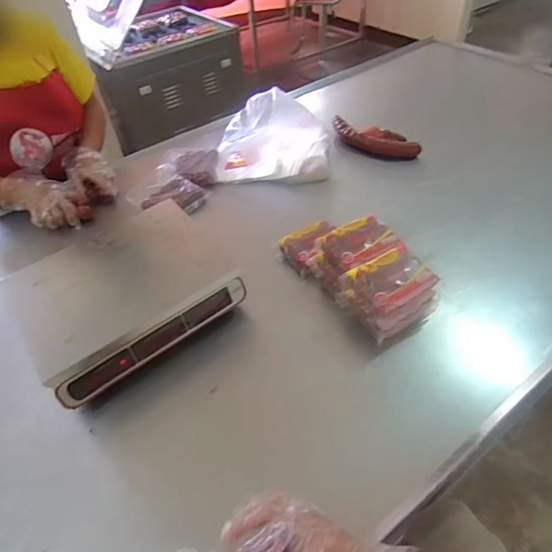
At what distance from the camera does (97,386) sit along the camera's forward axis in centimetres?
66.3

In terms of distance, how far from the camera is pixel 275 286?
83.7 cm

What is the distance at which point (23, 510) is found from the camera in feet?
1.90

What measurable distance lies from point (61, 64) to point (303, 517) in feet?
3.72

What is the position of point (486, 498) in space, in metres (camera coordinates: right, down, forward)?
(0.628, 0.666, 1.270)

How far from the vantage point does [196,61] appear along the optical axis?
6.186 ft

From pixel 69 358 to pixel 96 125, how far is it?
760 mm

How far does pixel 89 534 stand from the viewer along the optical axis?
565mm

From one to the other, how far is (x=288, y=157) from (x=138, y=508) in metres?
0.80

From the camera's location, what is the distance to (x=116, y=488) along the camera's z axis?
1.981 feet

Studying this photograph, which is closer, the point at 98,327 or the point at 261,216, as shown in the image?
the point at 98,327

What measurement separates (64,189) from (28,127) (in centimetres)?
17.2

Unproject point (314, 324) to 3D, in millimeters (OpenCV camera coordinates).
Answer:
(71, 89, 790)

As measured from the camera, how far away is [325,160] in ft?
3.46

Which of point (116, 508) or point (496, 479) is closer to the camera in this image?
point (116, 508)

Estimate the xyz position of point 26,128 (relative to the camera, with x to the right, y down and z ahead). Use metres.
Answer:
(-0.593, -0.351, 1.011)

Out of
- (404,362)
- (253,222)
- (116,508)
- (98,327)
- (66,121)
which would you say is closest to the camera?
(116,508)

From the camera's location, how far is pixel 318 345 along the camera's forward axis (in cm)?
77.1

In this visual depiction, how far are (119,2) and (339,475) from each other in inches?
74.60

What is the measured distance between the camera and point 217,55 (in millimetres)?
1906

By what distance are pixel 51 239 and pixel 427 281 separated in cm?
85.8

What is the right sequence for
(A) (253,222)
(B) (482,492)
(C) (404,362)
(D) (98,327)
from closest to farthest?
(D) (98,327), (C) (404,362), (A) (253,222), (B) (482,492)

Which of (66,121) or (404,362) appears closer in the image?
(404,362)
